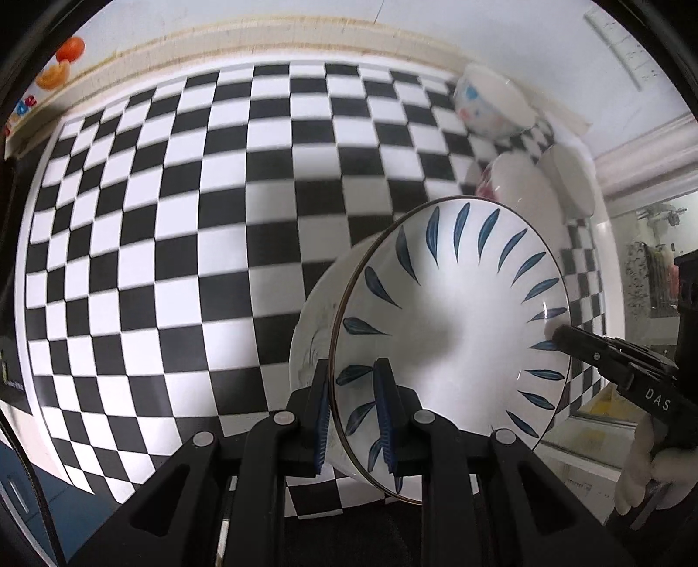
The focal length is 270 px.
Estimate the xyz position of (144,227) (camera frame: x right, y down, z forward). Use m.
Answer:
(-0.187, -0.062, 0.181)

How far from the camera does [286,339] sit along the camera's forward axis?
0.203 m

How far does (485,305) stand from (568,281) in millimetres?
270

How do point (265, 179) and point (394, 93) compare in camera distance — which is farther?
point (394, 93)

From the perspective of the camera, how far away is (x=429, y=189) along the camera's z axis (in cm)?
24.6

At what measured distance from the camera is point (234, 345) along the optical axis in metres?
0.193

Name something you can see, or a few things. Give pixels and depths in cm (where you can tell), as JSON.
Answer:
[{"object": "white bowl", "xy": [567, 179]}, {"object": "dotted bowl", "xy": [489, 105], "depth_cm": 21.0}, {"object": "red-flowered bowl", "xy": [511, 183], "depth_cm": 20.9}, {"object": "checkered table", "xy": [153, 218], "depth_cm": 18.4}]

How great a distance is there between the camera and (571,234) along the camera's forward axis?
30.4 cm

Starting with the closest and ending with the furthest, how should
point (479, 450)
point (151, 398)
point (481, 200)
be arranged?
point (479, 450), point (481, 200), point (151, 398)

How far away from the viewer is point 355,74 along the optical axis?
0.245m

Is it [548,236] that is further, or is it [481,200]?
[548,236]

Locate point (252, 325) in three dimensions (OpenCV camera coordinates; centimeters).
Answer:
(-7.7, 2.3, 19.8)

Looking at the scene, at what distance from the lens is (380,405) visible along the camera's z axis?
9.0cm

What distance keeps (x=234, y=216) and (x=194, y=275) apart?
0.059 m

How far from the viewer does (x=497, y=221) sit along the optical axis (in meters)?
0.137

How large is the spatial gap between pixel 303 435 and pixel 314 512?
0.202 m

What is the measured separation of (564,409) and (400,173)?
39.1 centimetres

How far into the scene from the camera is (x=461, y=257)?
0.140 metres
